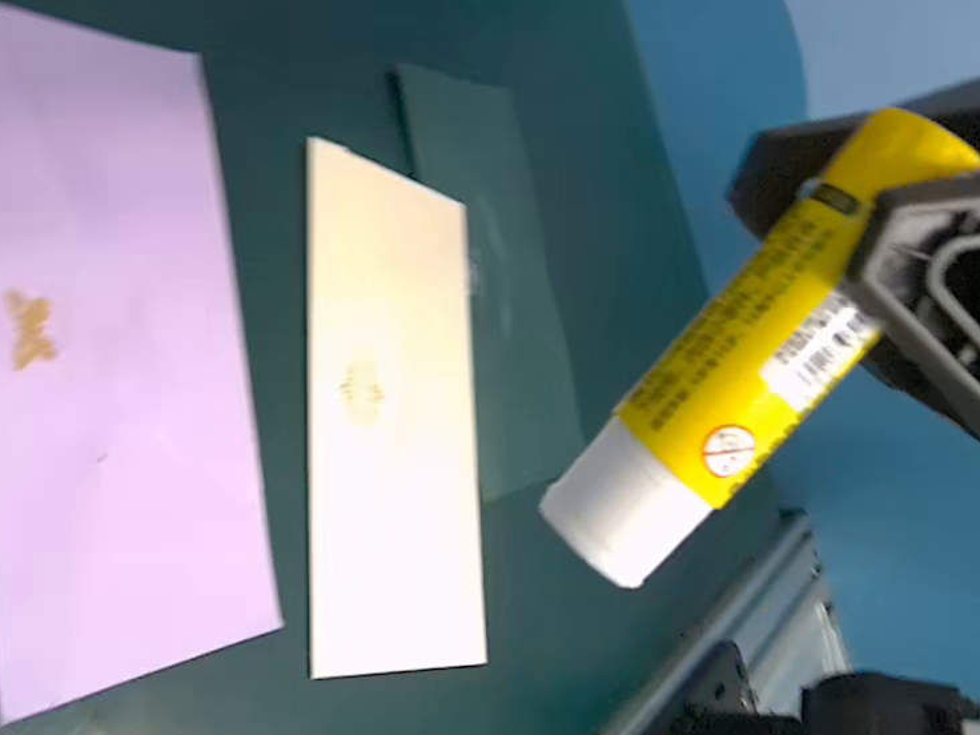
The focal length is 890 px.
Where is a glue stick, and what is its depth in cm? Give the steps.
Location: (778, 337)
Edge pixels: (587, 559), (951, 134)
Size in the image = √((951 − 587)² + (559 − 134)²) = 560 px
Physical size ≈ 9.5 cm
Depth = focal length × physical size / size in the image = 890 × 9.5 / 560 = 15.1 cm
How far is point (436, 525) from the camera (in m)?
0.41
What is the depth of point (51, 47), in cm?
32.3
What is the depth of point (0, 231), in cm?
29.3
